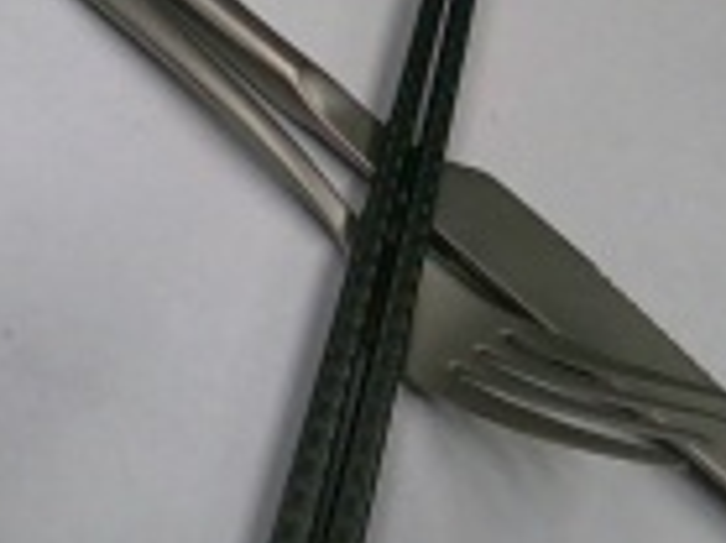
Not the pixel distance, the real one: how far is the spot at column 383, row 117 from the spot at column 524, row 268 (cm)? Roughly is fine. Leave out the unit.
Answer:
4
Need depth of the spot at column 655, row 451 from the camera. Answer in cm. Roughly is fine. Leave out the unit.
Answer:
17
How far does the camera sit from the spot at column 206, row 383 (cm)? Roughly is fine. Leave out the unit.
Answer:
17
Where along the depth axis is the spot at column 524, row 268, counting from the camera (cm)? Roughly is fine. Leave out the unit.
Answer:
20
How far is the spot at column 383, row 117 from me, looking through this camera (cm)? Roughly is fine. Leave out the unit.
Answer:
22
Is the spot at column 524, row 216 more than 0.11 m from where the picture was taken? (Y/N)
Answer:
Y
